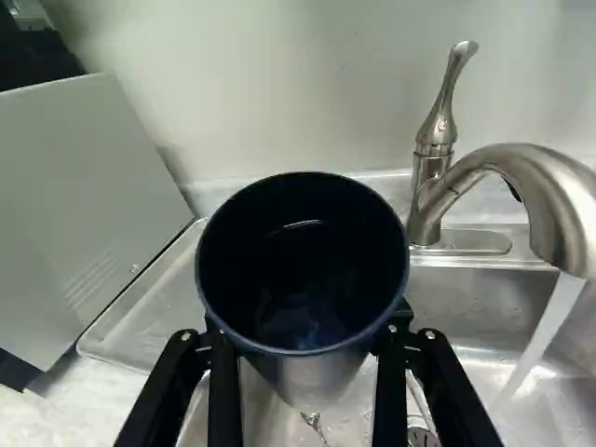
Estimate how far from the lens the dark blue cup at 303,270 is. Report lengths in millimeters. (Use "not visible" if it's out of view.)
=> 162 mm.
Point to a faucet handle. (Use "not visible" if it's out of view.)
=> 446,103
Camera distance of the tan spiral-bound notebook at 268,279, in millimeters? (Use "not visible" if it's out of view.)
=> not visible
